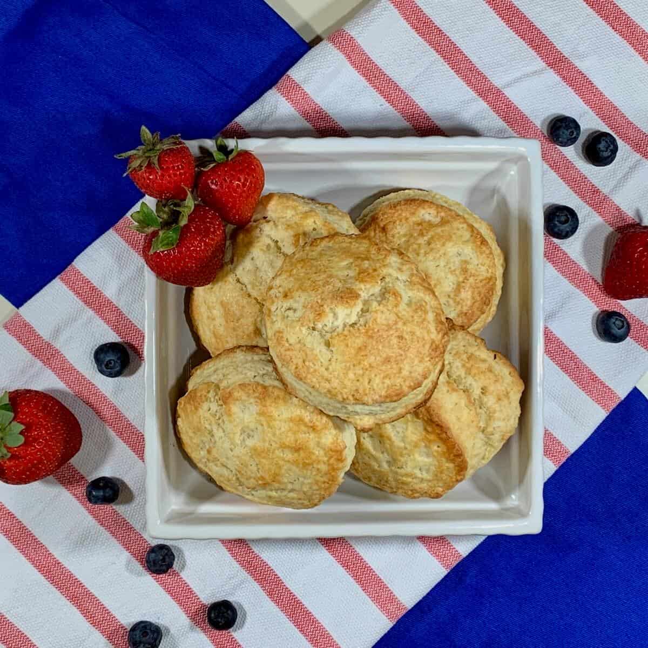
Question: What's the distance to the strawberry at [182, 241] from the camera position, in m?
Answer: 0.514

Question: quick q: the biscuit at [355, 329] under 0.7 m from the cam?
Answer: Yes

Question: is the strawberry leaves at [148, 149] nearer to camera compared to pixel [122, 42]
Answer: Yes

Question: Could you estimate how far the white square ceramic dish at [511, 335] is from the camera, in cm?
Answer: 58.6

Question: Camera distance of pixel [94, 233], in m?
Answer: 0.626

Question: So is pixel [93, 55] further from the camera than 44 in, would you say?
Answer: No

